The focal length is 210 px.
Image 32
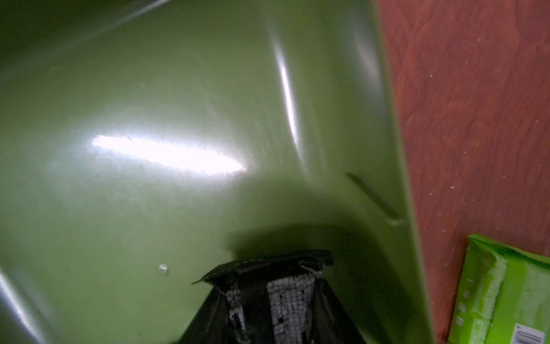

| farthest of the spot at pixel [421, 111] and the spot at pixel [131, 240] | The spot at pixel [421, 111]. |
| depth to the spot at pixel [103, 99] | 79 millimeters. |
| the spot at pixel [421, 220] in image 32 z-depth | 141 millimeters. |
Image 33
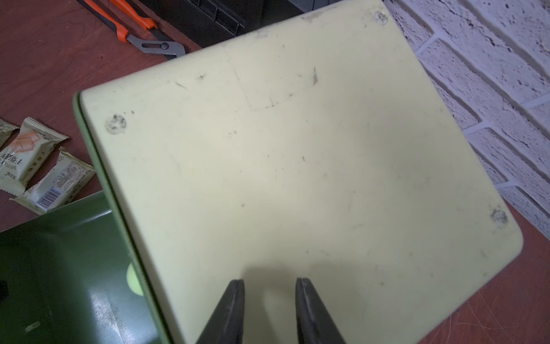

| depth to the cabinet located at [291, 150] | 119 millimeters. |
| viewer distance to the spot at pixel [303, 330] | 64 millimeters. |
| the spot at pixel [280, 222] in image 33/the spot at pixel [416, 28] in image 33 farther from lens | The spot at pixel [416, 28] in image 33. |
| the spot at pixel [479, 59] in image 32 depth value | 141 millimeters. |
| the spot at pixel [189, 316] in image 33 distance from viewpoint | 91 millimeters. |
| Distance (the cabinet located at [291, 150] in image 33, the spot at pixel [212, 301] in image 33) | 78 millimeters. |
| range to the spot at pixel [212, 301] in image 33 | 93 millimeters. |
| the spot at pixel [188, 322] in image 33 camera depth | 91 millimeters. |
